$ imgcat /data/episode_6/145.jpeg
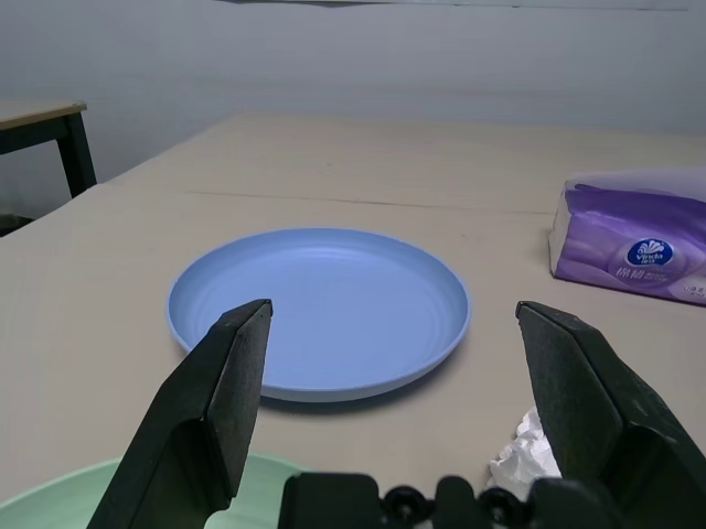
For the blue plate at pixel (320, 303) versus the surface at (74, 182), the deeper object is the surface at (74, 182).
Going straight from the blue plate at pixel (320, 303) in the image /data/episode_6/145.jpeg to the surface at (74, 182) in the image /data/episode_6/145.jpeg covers 106.9 cm.
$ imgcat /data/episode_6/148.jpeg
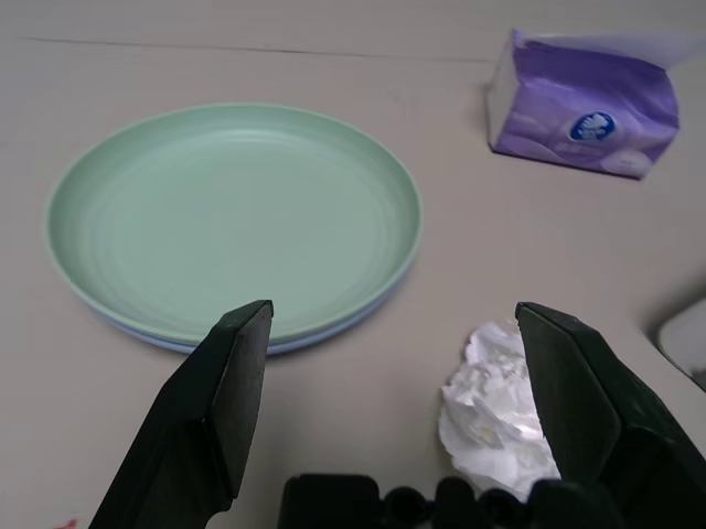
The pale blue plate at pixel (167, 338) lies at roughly 17.8 cm from the camera.
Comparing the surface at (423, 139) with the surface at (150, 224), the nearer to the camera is the surface at (150, 224).
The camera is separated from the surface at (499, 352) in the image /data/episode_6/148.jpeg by 20.9 cm.
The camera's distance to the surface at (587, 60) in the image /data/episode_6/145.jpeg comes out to 114.5 cm.
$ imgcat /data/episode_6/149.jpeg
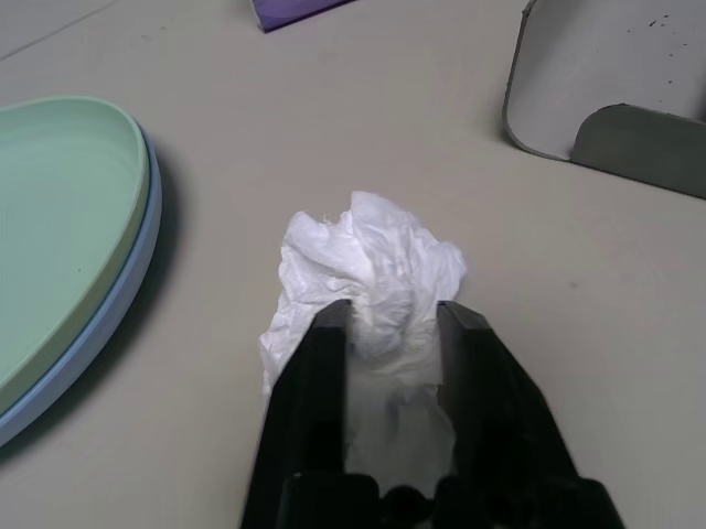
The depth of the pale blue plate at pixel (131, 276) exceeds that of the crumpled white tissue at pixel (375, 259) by 3.3 cm.
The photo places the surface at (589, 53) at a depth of 18.1 cm.
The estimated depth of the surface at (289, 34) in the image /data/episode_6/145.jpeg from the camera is 122.7 cm.
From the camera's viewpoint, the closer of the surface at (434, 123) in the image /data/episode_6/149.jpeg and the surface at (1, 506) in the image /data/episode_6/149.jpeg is the surface at (1, 506) in the image /data/episode_6/149.jpeg.
